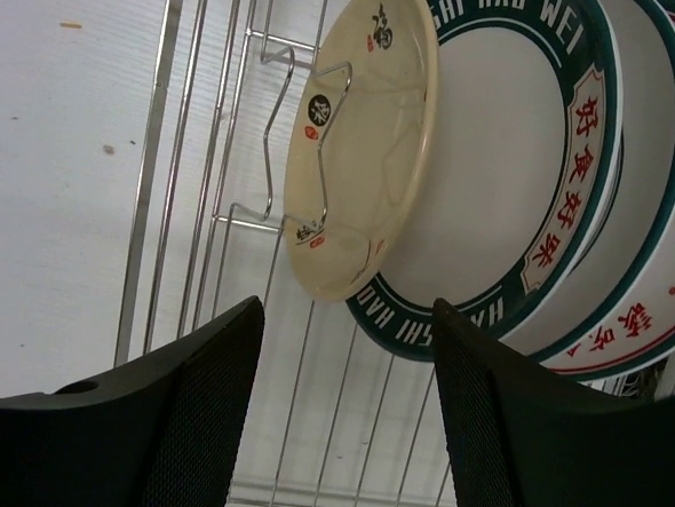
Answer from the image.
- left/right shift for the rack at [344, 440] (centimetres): left by 1
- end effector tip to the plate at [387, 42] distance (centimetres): 13
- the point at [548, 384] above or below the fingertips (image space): below
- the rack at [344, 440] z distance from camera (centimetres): 34
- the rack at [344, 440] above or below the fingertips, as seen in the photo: below
